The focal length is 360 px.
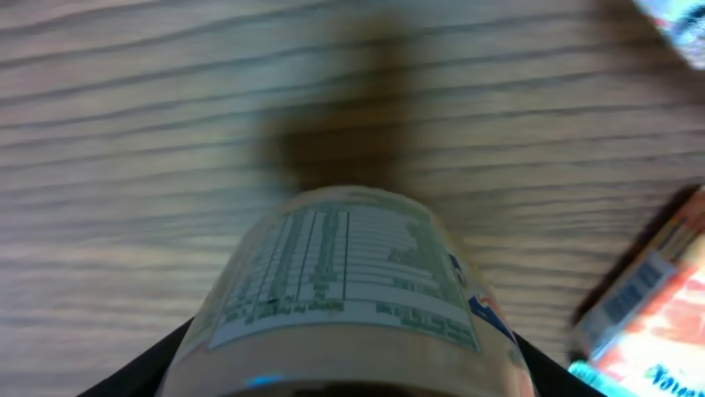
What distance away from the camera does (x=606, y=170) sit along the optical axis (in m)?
0.123

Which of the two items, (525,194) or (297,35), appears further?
(525,194)

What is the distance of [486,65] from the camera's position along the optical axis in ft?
0.359

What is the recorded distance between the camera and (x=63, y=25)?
107 mm

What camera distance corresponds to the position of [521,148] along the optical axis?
12.0 cm

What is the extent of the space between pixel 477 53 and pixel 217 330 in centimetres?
10.2

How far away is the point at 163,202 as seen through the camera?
0.430ft

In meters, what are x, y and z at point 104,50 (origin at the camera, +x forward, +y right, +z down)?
(0.110, -0.076, -0.045)

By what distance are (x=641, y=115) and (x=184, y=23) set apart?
0.481 ft

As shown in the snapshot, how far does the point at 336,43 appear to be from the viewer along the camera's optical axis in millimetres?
108

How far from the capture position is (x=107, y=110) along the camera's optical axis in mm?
117

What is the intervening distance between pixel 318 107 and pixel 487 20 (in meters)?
0.057

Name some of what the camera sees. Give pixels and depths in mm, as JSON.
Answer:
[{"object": "bottle", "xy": [351, 275], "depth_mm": 65}]

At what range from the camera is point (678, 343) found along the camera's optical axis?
11.9 centimetres

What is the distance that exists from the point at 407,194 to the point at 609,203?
7.4cm

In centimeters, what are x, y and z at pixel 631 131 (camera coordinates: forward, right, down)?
(11.7, 9.3, -2.2)
